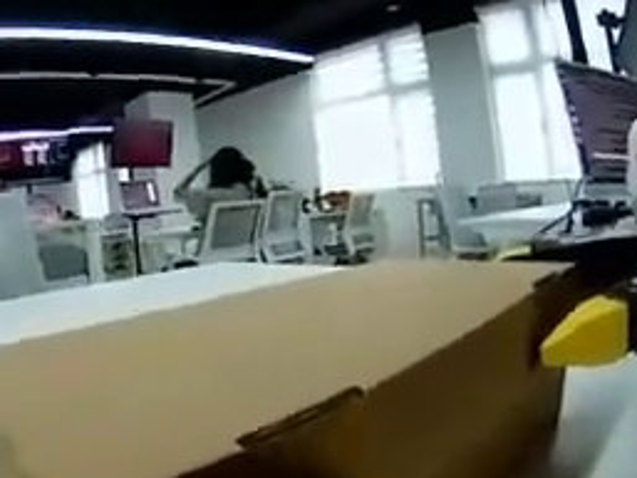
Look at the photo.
The distance separating the surface at [402, 355] and the surface at [254, 92] is roughly 627 cm.
Depth-wise, of the surface at [402, 355] and the surface at [254, 92], the nearer is the surface at [402, 355].
Of the surface at [387, 305] and the surface at [303, 347], the shallower in depth is the surface at [303, 347].
The distance between the camera and the surface at [489, 295] comes out to 23 cm.
